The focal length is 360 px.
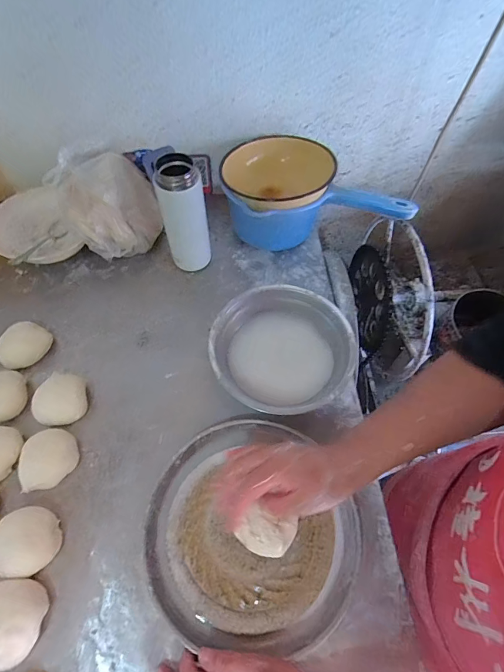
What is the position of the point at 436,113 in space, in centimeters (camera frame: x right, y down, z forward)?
(32.5, -39.1, 63.4)

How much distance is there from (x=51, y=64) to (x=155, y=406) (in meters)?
0.513

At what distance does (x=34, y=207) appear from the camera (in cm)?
61.1

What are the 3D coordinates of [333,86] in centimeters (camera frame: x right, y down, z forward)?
(13.1, -40.0, 57.9)

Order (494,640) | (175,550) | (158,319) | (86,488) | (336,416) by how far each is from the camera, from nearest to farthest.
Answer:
(494,640) → (175,550) → (86,488) → (336,416) → (158,319)

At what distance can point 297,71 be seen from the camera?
21.78 inches

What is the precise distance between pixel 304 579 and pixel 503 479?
0.236 metres

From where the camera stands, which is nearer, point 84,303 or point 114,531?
point 114,531

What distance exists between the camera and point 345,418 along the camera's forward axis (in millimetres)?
499

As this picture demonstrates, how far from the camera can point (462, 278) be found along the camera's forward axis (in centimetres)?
78.6

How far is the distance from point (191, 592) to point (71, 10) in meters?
0.722

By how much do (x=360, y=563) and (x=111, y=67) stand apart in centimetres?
73.5

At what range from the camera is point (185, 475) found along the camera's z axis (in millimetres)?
441

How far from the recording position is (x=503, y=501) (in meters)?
0.255

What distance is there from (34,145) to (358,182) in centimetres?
60.9

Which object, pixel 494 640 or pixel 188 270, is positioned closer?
pixel 494 640

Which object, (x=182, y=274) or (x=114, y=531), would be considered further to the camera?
(x=182, y=274)

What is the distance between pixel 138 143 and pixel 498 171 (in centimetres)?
71.2

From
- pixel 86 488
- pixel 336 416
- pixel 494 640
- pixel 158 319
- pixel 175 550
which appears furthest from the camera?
pixel 158 319

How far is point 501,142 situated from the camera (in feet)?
2.307

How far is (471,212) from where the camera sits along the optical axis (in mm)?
795

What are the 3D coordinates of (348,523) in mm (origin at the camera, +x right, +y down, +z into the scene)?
(112, 218, 420)

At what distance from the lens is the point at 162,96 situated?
0.567m
